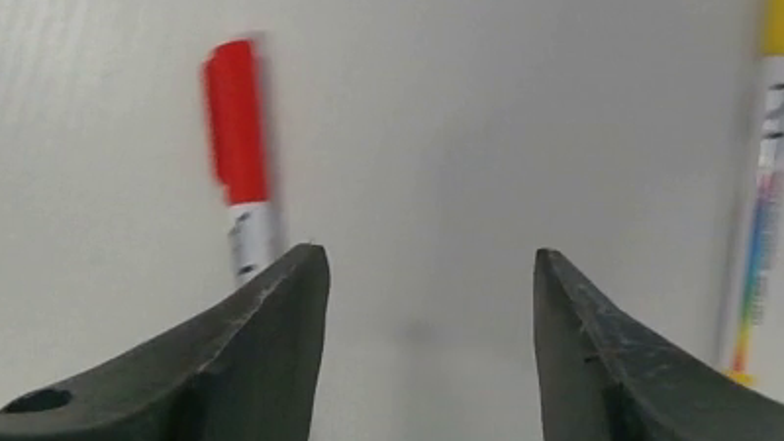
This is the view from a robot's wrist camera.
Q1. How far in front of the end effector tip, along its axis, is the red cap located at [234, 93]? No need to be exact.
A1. 6 centimeters

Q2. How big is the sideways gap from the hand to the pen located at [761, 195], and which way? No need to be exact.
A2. right: 9 centimeters

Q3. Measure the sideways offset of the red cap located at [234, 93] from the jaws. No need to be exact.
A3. left: 6 centimeters

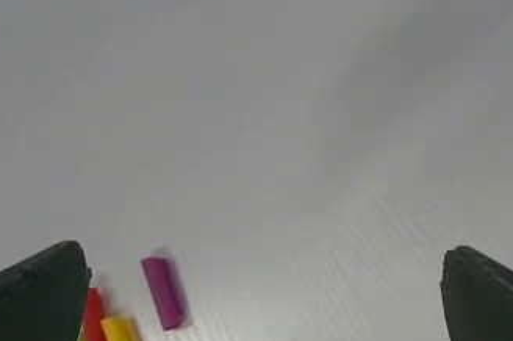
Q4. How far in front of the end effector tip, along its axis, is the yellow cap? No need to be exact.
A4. 7 centimeters

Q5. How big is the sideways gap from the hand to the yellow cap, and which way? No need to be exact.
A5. left: 9 centimeters

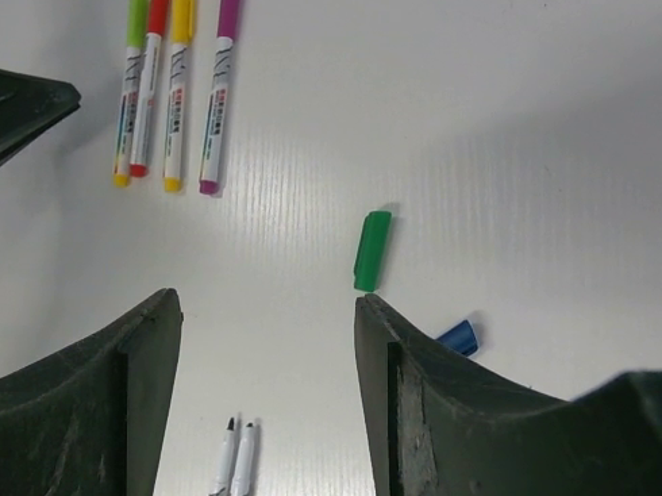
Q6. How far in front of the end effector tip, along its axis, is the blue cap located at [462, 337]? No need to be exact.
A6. 4 centimeters

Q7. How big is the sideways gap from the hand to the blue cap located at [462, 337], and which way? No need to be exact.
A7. right: 8 centimeters

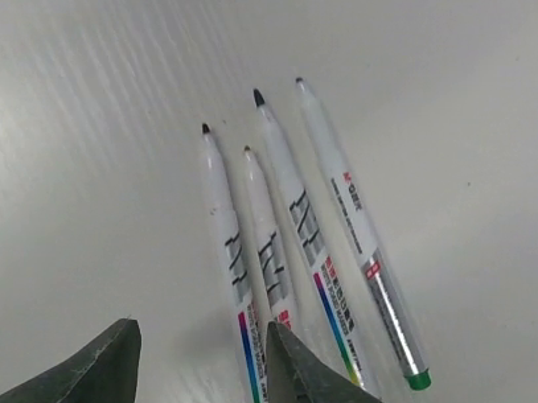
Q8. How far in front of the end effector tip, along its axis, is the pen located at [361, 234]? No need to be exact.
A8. 6 centimeters

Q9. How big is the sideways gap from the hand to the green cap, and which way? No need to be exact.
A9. right: 8 centimeters

